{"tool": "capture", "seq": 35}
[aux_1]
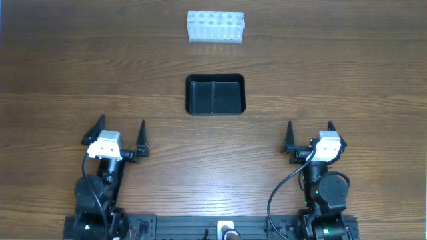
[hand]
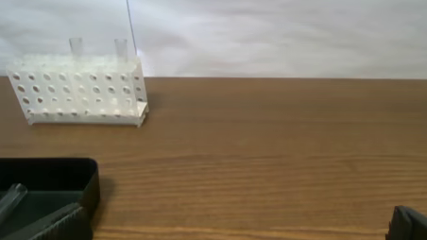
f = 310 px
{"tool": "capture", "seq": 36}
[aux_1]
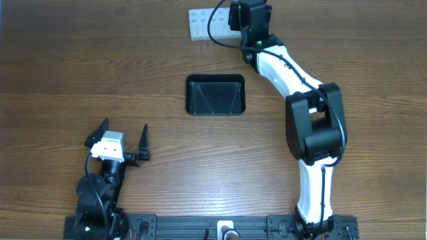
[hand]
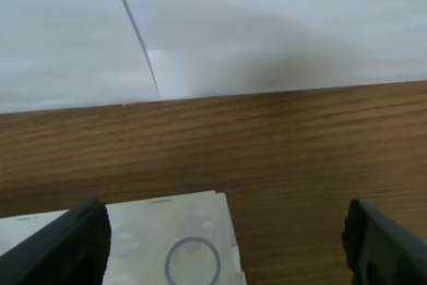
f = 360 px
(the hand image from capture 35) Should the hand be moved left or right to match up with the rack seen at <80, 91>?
left
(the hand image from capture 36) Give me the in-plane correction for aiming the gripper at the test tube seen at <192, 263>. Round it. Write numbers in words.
one centimetre to the left; five centimetres down
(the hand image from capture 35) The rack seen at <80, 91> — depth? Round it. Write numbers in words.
forty-six centimetres
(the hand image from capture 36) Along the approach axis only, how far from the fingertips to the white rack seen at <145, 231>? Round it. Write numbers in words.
four centimetres
